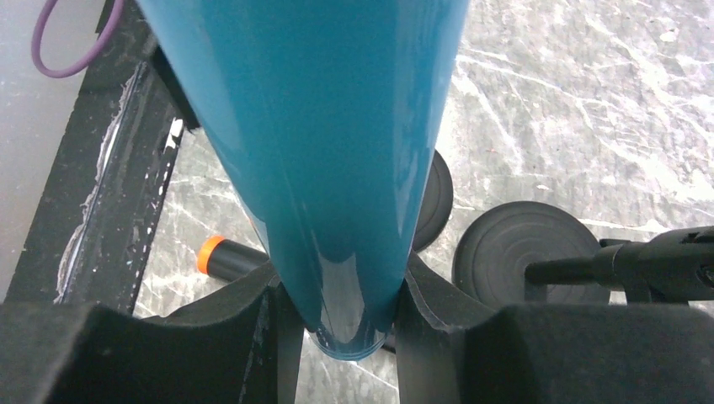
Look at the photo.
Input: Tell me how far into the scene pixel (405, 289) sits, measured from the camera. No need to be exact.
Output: approximately 10 cm
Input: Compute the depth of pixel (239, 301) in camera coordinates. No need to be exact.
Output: approximately 8 cm
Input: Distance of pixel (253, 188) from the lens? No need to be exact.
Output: approximately 7 cm
